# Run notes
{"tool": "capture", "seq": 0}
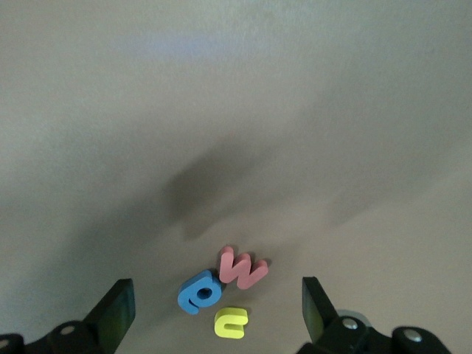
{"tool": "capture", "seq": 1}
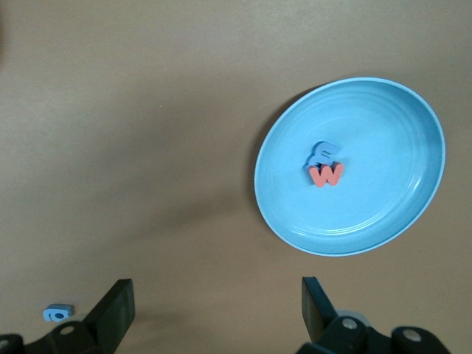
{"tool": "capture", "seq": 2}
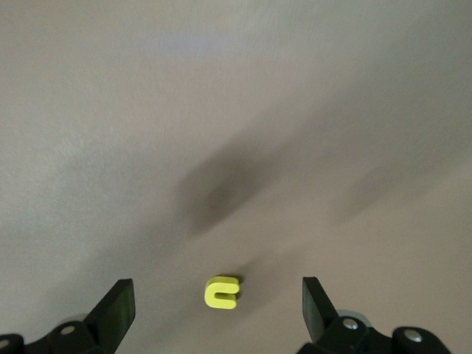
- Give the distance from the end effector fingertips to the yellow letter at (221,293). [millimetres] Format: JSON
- {"result_mm": 58}
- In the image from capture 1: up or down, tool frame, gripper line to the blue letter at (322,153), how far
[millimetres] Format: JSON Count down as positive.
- {"down_mm": -70}
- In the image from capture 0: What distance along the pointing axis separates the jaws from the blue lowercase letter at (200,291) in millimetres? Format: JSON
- {"result_mm": 44}
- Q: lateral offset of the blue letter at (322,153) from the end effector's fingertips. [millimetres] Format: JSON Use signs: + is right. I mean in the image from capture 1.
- {"right_mm": 103}
